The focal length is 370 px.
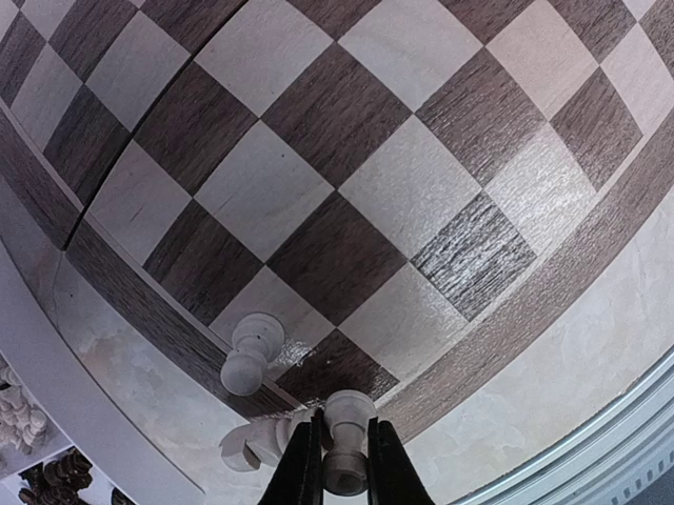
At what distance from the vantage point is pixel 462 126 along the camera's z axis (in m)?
0.097

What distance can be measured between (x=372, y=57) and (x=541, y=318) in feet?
0.325

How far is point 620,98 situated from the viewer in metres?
0.092

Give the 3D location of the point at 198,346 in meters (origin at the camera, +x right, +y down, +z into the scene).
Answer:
(-0.048, 0.032, 0.118)

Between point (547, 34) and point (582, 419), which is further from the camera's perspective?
point (582, 419)

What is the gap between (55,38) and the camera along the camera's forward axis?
0.296 feet

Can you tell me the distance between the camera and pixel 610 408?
153mm

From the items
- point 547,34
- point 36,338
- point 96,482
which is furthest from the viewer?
point 96,482

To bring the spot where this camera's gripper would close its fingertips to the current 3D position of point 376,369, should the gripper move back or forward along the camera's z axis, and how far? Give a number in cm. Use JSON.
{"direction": "forward", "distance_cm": 2.5}

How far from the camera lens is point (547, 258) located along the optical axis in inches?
4.21

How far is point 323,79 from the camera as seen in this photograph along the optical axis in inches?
3.73

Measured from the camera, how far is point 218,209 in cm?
10.5

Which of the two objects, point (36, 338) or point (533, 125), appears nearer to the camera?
point (533, 125)

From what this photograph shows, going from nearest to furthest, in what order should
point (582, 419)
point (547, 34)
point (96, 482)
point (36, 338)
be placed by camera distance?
1. point (547, 34)
2. point (36, 338)
3. point (582, 419)
4. point (96, 482)

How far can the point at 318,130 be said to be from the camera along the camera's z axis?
0.324 ft

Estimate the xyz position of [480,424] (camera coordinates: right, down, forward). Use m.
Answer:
(0.068, 0.081, 0.155)

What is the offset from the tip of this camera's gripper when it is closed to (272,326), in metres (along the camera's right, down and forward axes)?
(-0.021, -0.028, 0.017)

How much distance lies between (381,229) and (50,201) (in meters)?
0.117

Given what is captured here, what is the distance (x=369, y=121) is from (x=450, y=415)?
0.427ft

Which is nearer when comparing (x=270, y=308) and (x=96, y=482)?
(x=270, y=308)

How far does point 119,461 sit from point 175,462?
3.7 centimetres

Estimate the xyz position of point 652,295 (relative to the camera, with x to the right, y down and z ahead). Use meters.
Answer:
(0.154, 0.020, 0.136)

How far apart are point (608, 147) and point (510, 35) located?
0.049 meters

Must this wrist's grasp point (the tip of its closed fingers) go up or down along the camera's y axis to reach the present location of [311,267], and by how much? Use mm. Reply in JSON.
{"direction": "up", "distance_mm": 46}

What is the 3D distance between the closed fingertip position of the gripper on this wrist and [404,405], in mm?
36

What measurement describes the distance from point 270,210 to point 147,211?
40mm

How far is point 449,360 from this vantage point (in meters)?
0.117
